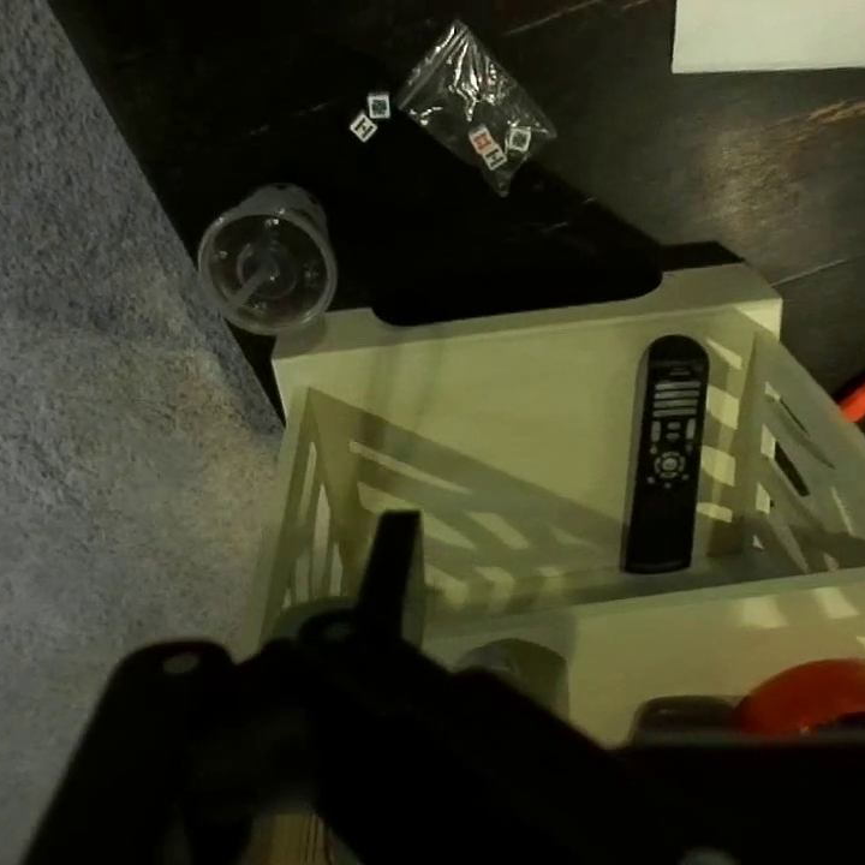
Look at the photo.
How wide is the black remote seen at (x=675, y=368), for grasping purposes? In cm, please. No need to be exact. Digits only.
6

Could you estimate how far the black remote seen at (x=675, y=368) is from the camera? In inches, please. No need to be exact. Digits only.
28

